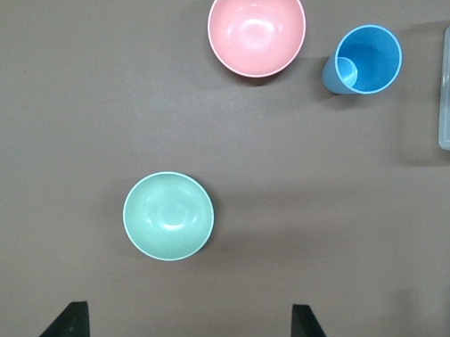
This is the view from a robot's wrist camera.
fingertip distance (the green bowl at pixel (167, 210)) ... 40.7 cm
